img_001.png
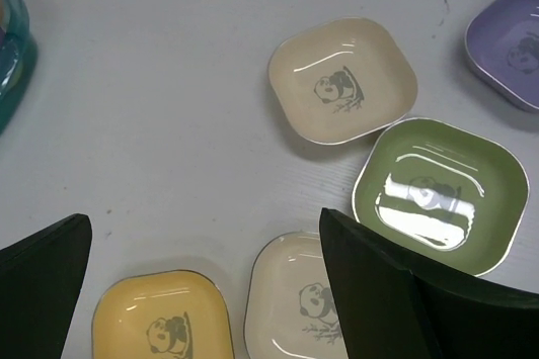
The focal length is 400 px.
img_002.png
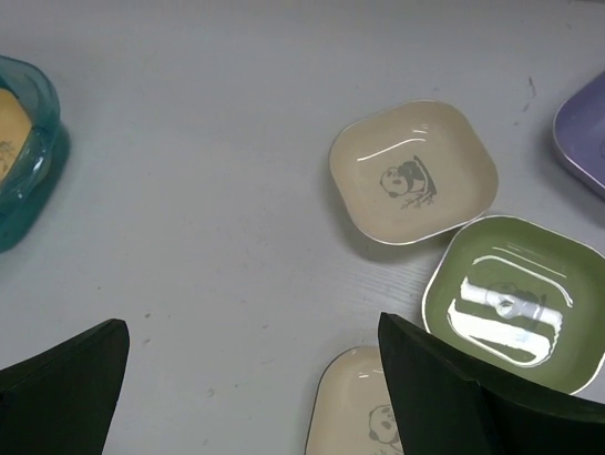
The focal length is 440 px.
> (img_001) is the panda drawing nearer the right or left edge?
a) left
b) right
a) left
